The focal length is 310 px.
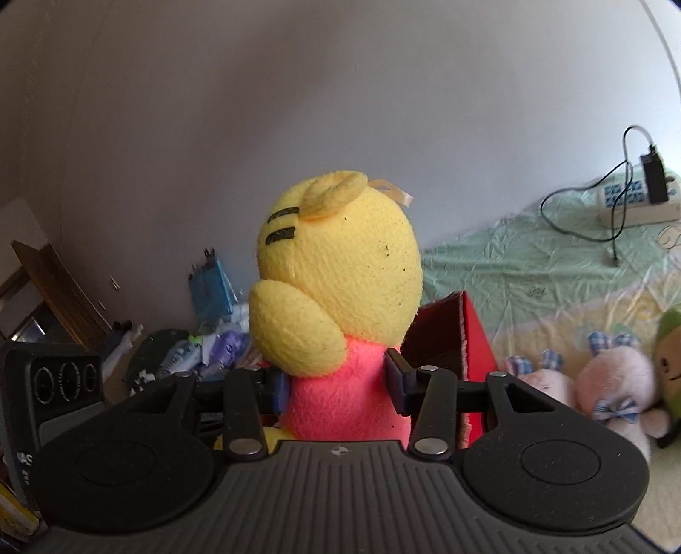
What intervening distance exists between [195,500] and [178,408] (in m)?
0.031

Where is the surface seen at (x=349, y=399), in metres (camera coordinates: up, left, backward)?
(-0.046, -0.003, -0.113)

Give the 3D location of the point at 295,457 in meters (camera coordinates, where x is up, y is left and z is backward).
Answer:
(-0.036, 0.009, -0.055)

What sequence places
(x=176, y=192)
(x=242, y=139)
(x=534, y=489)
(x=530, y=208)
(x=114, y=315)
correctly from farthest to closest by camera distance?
(x=114, y=315) > (x=176, y=192) > (x=242, y=139) > (x=530, y=208) > (x=534, y=489)

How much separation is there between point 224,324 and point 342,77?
0.796 meters

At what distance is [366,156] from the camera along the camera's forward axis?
2.051ft

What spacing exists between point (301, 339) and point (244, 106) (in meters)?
0.709

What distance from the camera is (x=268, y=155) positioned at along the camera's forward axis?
702 mm

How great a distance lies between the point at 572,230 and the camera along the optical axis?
41.4 cm

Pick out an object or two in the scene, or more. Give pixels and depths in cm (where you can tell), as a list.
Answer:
- red box [477, 337]
- bed [532, 264]: 42.9 cm
- pink bunny [613, 384]

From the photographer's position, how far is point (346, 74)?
53.1cm

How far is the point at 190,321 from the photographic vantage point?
1311mm

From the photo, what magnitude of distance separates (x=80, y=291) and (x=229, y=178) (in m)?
2.105

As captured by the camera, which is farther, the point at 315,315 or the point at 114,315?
the point at 114,315

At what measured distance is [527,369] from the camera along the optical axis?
0.294 meters

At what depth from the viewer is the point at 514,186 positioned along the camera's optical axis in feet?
1.780

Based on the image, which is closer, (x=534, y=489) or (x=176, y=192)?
(x=534, y=489)

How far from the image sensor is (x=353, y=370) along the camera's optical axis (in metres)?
0.115
